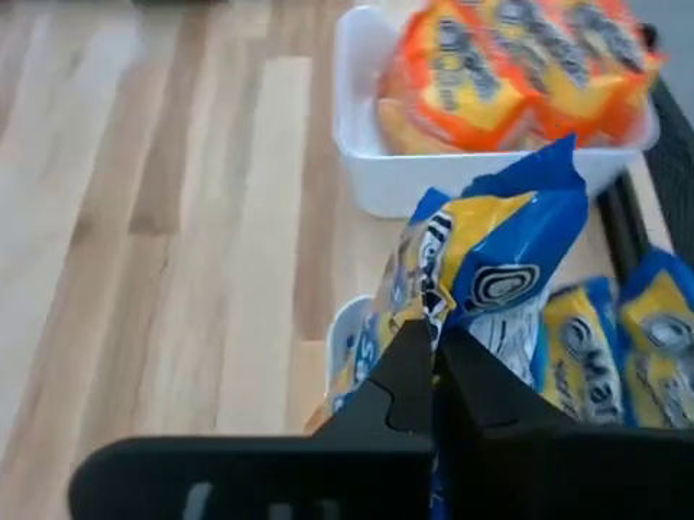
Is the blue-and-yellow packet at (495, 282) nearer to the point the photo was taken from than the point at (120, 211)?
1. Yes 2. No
1. Yes
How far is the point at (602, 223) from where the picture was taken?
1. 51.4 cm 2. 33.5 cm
2. 33.5 cm
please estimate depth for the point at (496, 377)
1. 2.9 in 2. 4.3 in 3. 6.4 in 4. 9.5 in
1. 2.9 in
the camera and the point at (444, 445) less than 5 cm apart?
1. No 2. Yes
1. No
